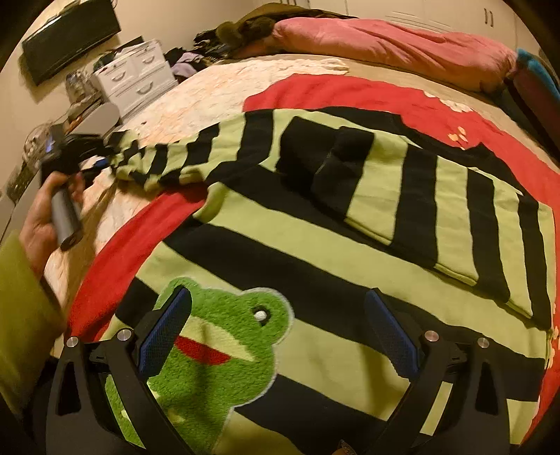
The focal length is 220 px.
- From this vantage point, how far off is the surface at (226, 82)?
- The camera is separated from the surface at (226, 82) by 0.500 metres.
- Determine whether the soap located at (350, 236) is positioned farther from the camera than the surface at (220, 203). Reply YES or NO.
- I don't see the soap anywhere in the frame.
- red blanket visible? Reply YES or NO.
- YES.
